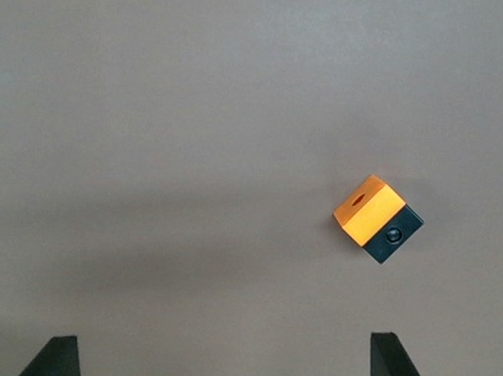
Question: Along the approach axis, how far is the orange cube at (x=378, y=219) ahead of the jaws? Give it in cm. Answer in JSON.
Answer: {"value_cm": 39.3}

Question: how far left-right is the orange cube at (x=378, y=219) relative to the hand
Give it in cm. Answer in JSON. Positive means right.
Answer: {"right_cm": 15.1}

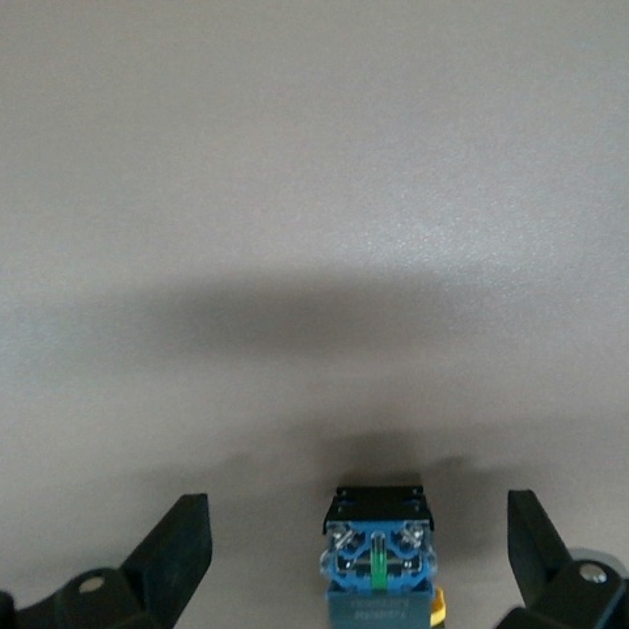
Question: how far left-right is the button at (x=379, y=557) relative to the hand
Give it in cm. Answer in JSON. Use signs: + is right.
Answer: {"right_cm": 0.7}

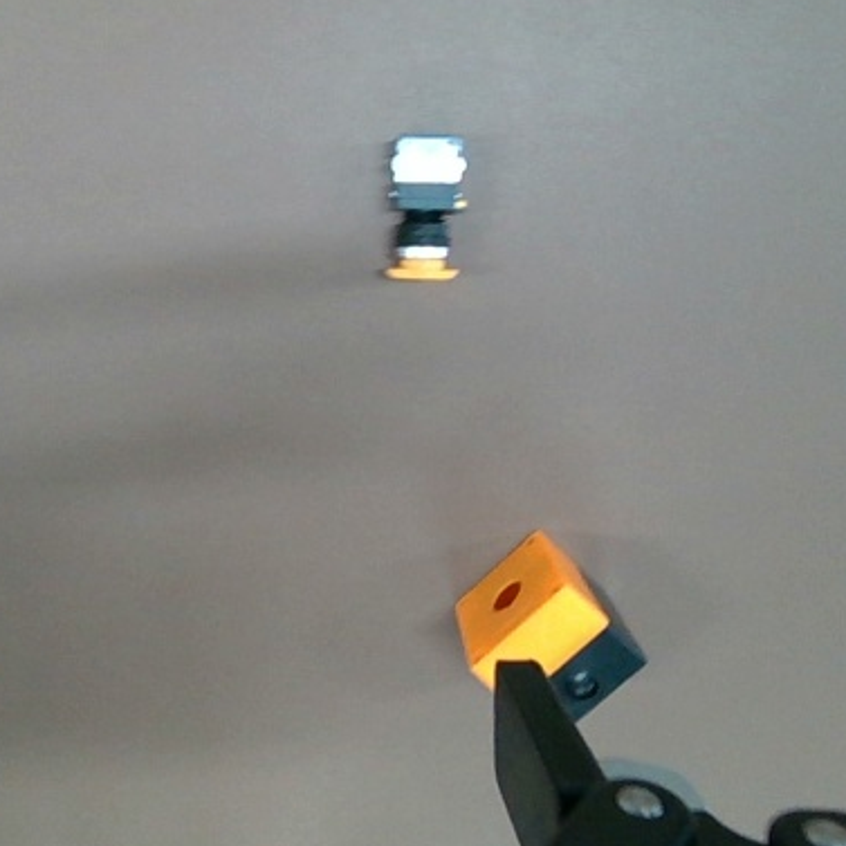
Question: how far left-right is the button at (x=420, y=214) relative to the hand
Give it in cm. Answer in JSON. Count right as positive.
Answer: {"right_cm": 8.2}

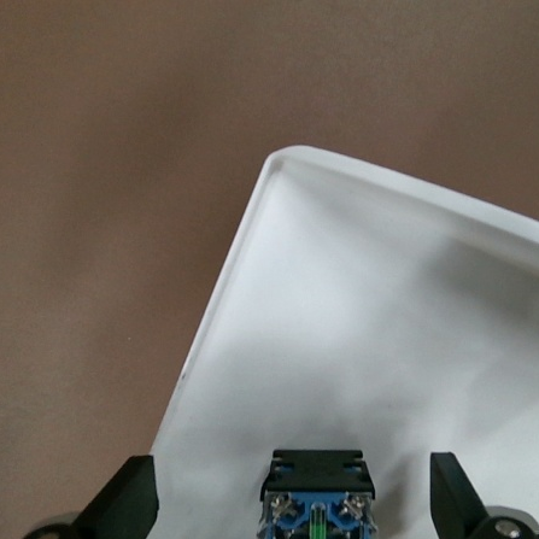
Question: how far left-right is the button at (x=317, y=513) relative to the hand
Give it in cm. Answer in JSON. Positive means right.
Answer: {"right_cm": 0.9}

